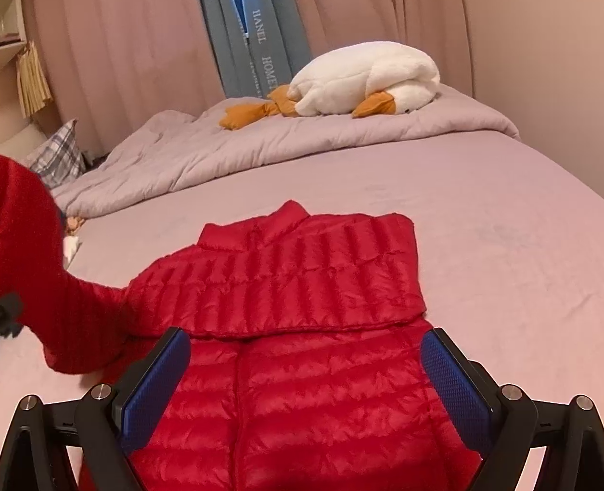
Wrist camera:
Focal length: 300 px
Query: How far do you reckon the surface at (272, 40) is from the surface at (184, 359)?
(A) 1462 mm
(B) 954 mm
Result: (A)
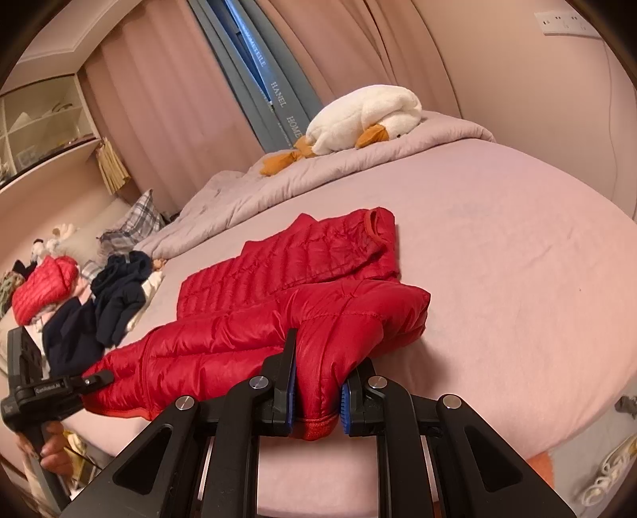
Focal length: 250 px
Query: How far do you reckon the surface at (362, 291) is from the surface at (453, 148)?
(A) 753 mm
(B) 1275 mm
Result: (A)
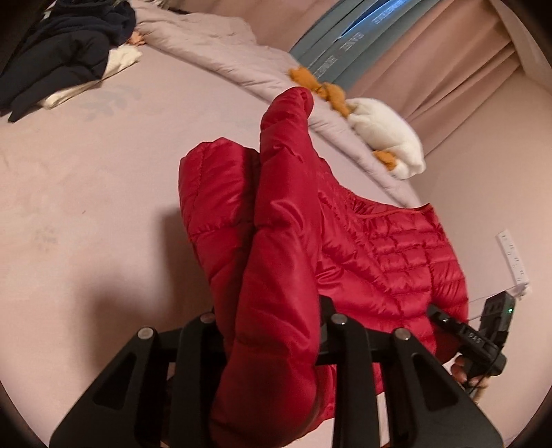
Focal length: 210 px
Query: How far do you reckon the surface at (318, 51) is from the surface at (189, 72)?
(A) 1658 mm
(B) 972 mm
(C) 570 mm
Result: (B)
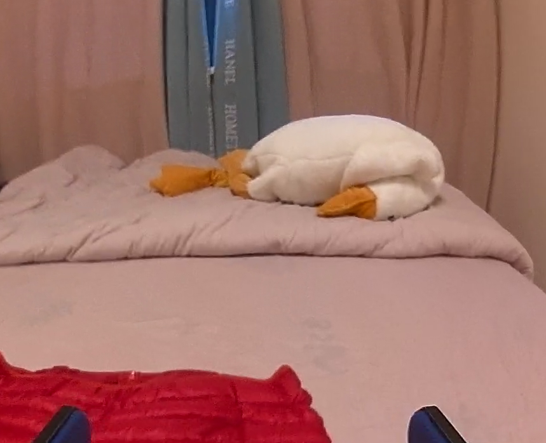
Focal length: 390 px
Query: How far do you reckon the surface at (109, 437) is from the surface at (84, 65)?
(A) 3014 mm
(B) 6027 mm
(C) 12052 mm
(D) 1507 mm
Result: (D)
